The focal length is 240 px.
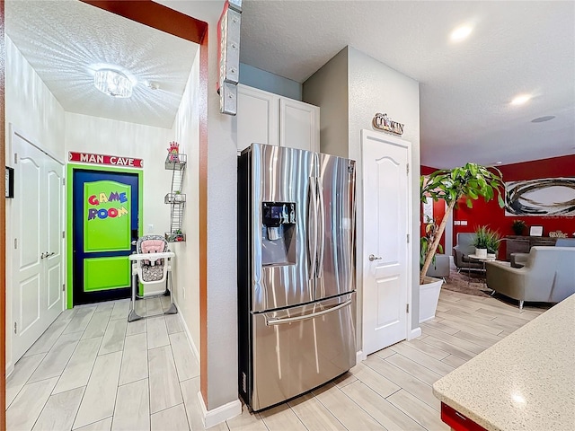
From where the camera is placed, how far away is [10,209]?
2207 mm

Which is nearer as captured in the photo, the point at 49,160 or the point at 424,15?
the point at 424,15

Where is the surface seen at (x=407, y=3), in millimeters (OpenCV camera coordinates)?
(882, -1563, 1802)

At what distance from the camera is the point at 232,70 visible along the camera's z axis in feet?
4.82

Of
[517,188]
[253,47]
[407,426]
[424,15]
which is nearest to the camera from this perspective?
[407,426]

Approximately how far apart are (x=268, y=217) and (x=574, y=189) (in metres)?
7.82

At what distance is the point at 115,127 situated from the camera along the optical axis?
153 inches

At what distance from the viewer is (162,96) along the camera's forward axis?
312 cm

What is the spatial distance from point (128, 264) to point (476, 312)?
17.9 ft

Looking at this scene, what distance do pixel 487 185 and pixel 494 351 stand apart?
2.86 meters

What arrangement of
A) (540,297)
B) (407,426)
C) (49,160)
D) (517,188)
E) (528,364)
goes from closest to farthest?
(528,364) < (407,426) < (49,160) < (540,297) < (517,188)

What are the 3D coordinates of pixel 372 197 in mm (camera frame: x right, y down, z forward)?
(841, -182, 2426)

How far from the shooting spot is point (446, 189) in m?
3.16

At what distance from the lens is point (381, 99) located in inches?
98.8

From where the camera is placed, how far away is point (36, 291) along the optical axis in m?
2.69

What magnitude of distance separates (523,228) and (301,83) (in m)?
6.99

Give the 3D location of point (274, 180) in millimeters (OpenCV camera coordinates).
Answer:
(-88, -235, 1664)

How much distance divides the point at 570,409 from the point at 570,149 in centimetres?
756

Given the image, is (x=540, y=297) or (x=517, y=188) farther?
(x=517, y=188)

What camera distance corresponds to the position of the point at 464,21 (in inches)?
77.9

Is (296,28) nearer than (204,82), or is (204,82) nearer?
(204,82)

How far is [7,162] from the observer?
214cm

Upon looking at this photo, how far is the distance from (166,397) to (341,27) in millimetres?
3230
